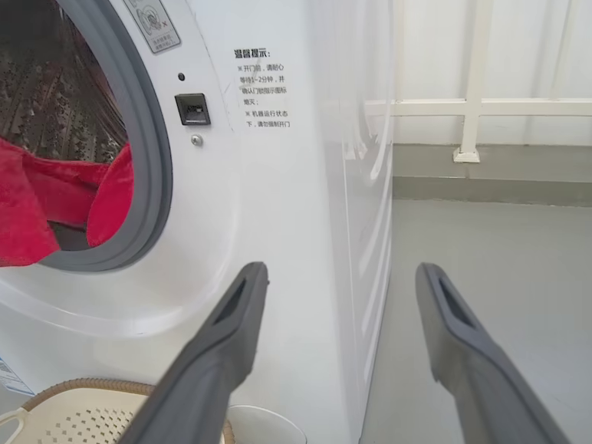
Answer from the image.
Out of point column 109, row 288 and point column 436, row 400, closest to the camera is point column 109, row 288.
The camera is separated from point column 112, row 417 by 0.509 metres.
The picture puts point column 425, row 71 at a depth of 1.111 metres.
A string stretched from point column 166, row 152 to point column 425, row 71 would measure 1.017 metres.
Judging by eye, point column 492, row 7 is 0.981 metres from the camera.
The nearer to the camera, of point column 166, row 152 and point column 125, row 166, is point column 166, row 152.
The distance from point column 112, row 417 to point column 109, row 288 is 0.213 metres.
